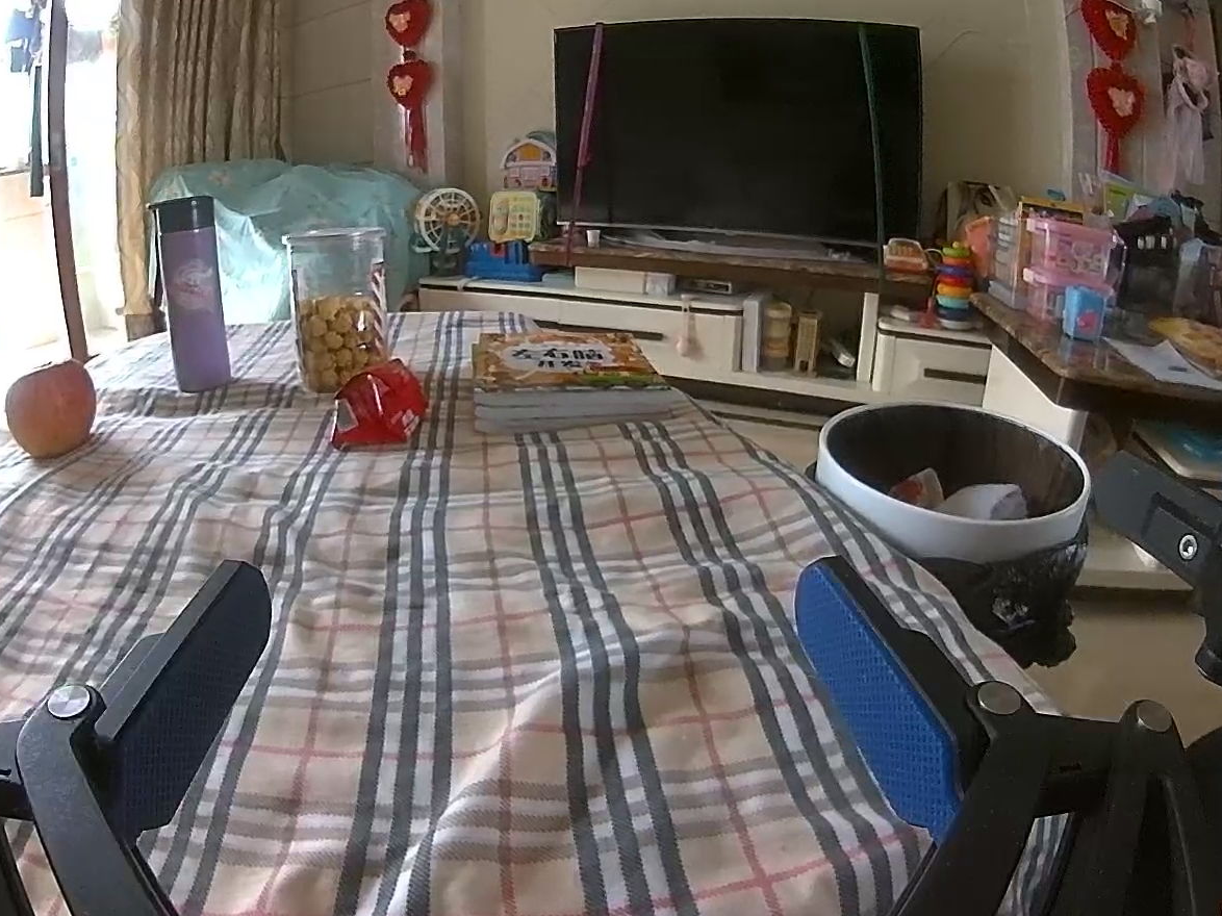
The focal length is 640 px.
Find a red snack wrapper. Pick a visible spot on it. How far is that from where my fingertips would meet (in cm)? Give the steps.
Where the fingertips would meet: pixel (532, 549), depth ~ 13.1 cm
Red snack wrapper: pixel (378, 408), depth ~ 45.6 cm
Forward = object depth - fingertip depth = 45.6 - 13.1 = 32.5 cm
Right of the fingertips ~ -11.3 cm
Down from the fingertips ~ -1.6 cm
Distance = sqrt(forward**2 + right**2 + down**2) = sqrt(32.5**2 + (-11.3)**2 + (-1.6)**2) = 34.4 cm
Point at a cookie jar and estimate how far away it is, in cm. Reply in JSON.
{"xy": [335, 310], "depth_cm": 56.7}
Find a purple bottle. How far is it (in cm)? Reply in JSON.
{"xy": [194, 295], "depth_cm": 56.2}
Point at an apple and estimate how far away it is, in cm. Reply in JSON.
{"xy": [51, 408], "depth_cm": 42.5}
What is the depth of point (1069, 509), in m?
0.261
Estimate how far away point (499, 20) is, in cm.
220.1
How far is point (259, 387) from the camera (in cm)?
58.3
